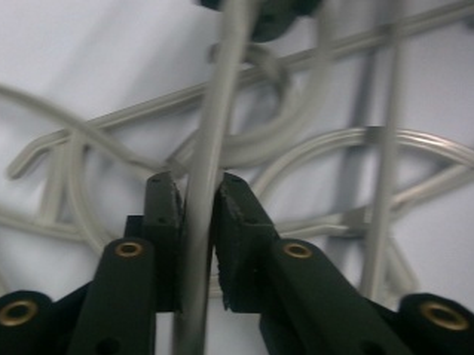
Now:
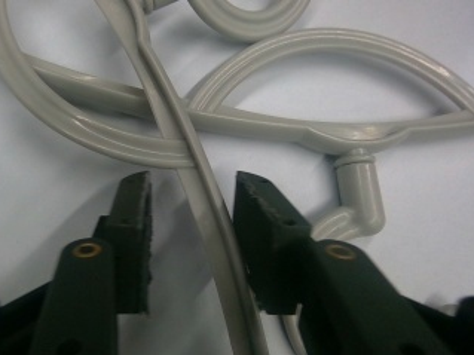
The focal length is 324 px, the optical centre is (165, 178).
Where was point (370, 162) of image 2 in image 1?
[389, 237]
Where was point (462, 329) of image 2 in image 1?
on the gripper
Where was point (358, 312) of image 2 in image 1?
on the gripper
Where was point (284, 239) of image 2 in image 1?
on the gripper
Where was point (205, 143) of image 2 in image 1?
hidden
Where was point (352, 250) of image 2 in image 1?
on the gripper
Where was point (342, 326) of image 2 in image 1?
on the gripper
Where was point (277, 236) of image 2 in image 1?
on the gripper
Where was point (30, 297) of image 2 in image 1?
on the gripper
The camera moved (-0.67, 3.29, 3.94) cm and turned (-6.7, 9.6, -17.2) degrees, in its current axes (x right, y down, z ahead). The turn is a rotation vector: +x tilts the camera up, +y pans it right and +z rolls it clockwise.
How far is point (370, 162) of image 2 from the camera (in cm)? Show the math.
Same point in image 1: (389, 237)
Lens distortion: small
Corrected for the turn = (389, 237) rotated by (6.7, -9.6, 17.2) degrees = (295, 244)
Disparity in y = 244 − 162 = 82 px
Pixels from centre = 244 − 178 = 66 px
Depth = (focal length × move down − pixels from centre × move ahead) / disparity = (324 × 3.29 − 66 × 3.94) / 82 = (1065.96 − 260.04) / 82 = 805.92 / 82 = 9.8 cm
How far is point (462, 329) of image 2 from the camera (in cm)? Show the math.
Same point in image 1: it moves with the camera, so can't triangulate
Depth by eye ≈ 5.8 cm
